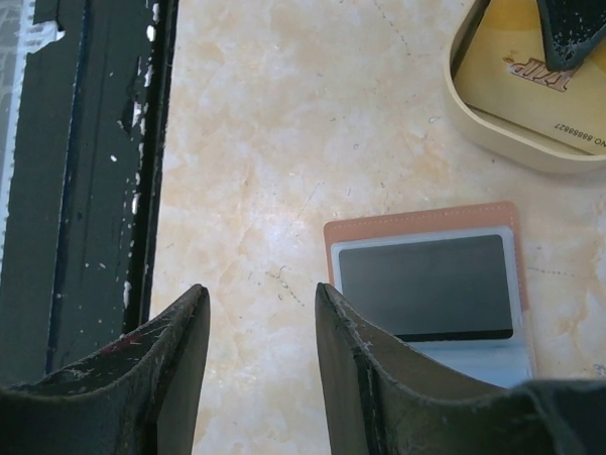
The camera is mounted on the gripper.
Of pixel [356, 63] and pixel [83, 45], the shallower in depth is pixel [356, 63].
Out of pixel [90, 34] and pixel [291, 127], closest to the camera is pixel [291, 127].
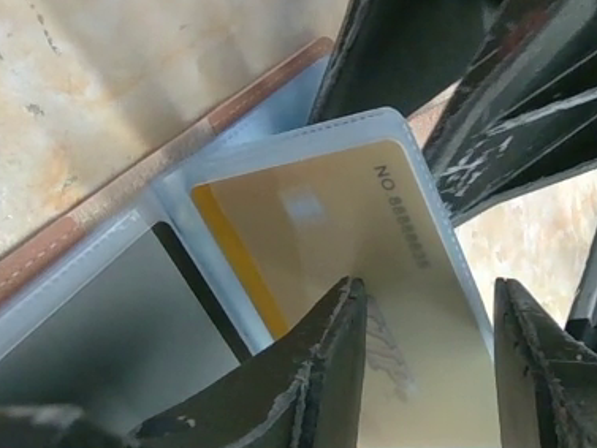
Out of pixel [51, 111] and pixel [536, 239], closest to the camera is pixel [51, 111].
